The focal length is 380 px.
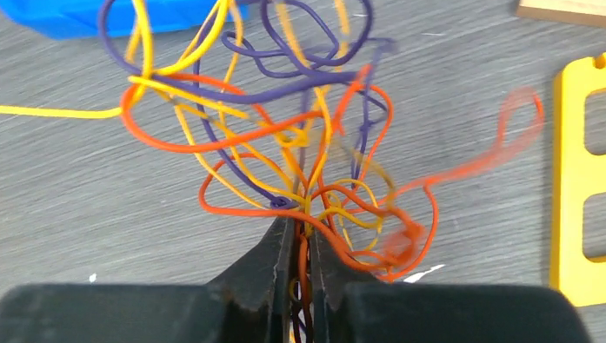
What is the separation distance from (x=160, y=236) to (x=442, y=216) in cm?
19.1

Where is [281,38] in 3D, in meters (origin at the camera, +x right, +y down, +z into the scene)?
(-0.015, -0.089, 0.256)

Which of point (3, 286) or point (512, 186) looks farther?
point (3, 286)

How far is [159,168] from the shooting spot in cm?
27.2

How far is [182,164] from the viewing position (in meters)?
0.268

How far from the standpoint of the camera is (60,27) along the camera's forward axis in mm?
256

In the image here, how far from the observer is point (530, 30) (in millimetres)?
218

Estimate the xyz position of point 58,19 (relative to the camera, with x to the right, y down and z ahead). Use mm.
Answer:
(-157, -98, 244)

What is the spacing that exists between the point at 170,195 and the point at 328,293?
0.713ft

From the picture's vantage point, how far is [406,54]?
234 mm

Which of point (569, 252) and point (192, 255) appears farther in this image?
point (192, 255)

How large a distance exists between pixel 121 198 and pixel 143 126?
0.056m

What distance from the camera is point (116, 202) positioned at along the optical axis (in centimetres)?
27.9

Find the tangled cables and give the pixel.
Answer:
[286,138]

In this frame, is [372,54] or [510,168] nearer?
[510,168]

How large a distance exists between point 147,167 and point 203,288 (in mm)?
262

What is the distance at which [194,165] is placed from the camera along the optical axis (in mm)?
265

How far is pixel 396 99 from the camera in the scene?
23.4 cm
